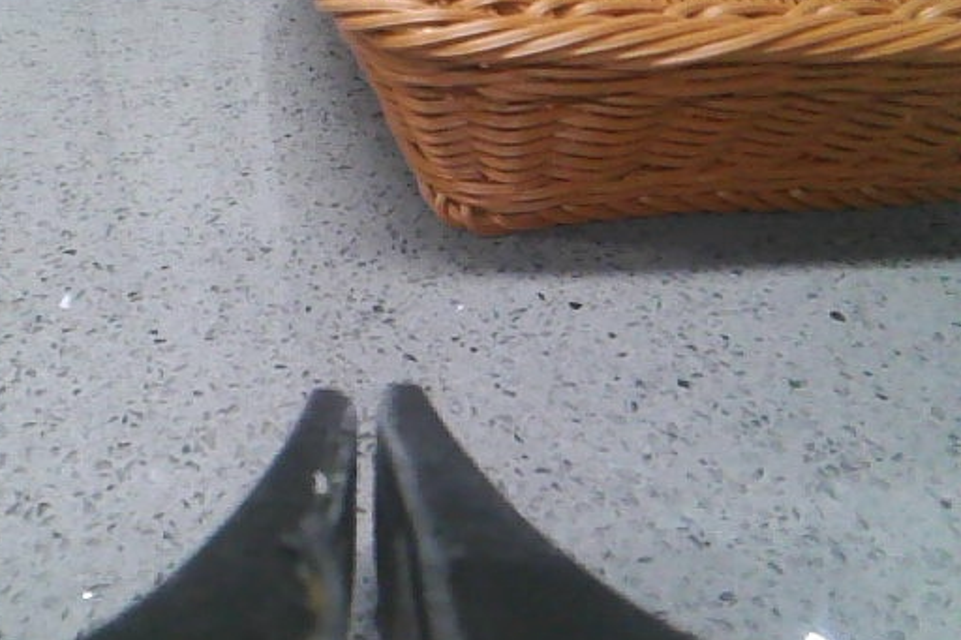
- Verify: TCP axis passes within 0.04 m of the brown wicker basket @ [644, 104]. Write 1 for yes and 0 for no.
- 0
- Forward distance along the approach axis, fingertips to the brown wicker basket @ [644, 104]?
- The brown wicker basket @ [644, 104]: 0.089 m.
